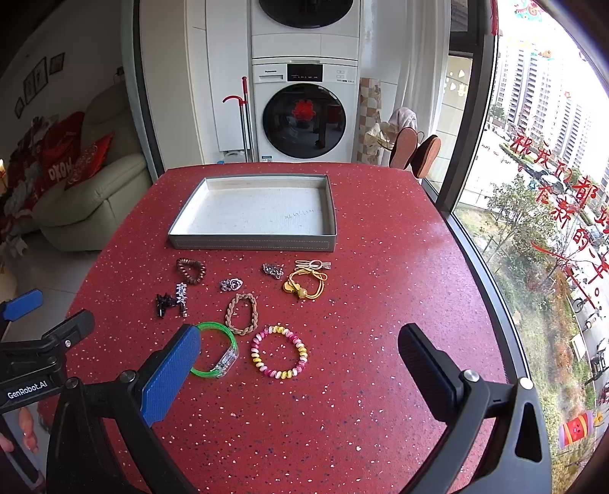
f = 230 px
(1) Say which is more distant from the camera: the surface at (232, 271) or the surface at (285, 216).
Solution: the surface at (285, 216)
(2) How far is the surface at (404, 343) from me, looking through this camera in inches?
Solution: 3.8 inches
(3) how far away is the surface at (232, 271) from the surface at (131, 162)
Answer in inches.
Solution: 45.3 inches
(4) From where the camera is, is the surface at (294, 444) the more distant one compared to the surface at (171, 187)? (yes/no)
Solution: no
